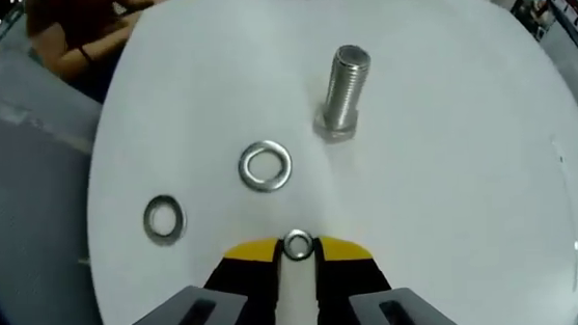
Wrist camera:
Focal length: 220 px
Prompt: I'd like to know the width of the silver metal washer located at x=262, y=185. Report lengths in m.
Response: roughly 0.03m

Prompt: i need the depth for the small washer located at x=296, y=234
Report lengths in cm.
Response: roughly 12cm

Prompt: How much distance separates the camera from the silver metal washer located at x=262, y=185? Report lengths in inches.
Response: roughly 5in

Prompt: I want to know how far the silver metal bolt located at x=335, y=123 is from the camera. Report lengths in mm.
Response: roughly 141mm

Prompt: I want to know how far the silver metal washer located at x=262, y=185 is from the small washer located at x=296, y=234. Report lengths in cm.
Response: roughly 4cm

